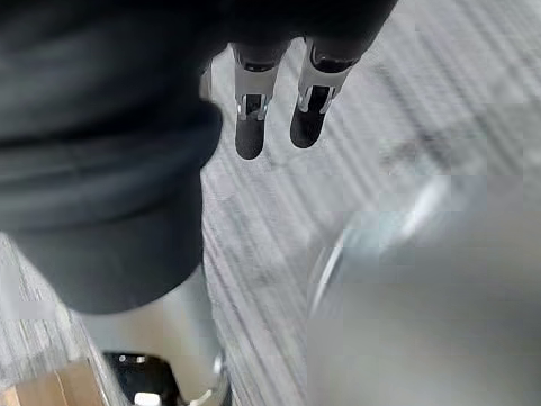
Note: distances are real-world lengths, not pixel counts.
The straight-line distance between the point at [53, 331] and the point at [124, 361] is 91.8 centimeters.
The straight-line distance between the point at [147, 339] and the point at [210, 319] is 2.0 centimeters.
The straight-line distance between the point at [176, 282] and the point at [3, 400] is 84.3 centimeters.
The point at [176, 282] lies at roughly 7.7 centimeters from the camera.
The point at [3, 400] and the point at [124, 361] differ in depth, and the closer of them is the point at [124, 361].
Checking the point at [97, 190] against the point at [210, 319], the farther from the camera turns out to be the point at [210, 319].
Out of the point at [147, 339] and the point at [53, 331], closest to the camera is the point at [147, 339].
